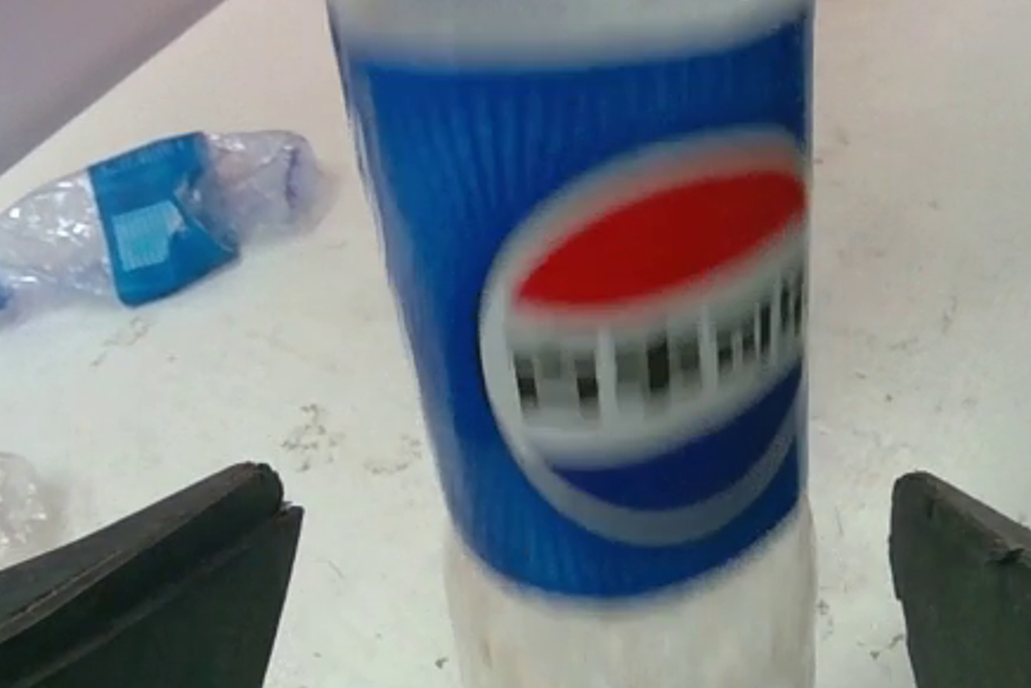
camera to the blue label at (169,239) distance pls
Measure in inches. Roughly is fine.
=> Looks like 21 inches.
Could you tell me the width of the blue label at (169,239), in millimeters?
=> About 60 millimeters across.
